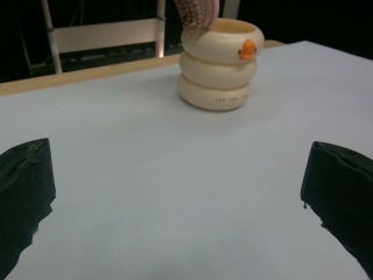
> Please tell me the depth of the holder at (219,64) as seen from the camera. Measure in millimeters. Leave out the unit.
302
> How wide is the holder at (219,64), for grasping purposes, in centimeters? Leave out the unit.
9.7
